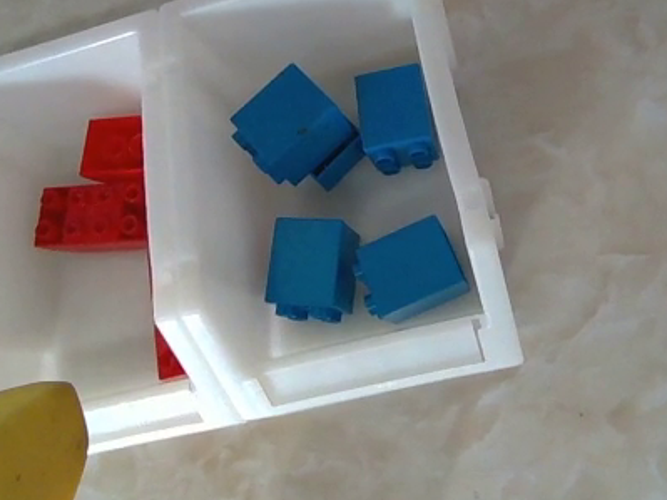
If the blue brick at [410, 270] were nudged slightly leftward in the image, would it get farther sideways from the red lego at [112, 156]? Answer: No
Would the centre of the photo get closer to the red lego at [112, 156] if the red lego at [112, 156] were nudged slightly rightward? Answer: Yes
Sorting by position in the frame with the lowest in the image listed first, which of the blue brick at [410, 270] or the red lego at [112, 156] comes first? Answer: The blue brick
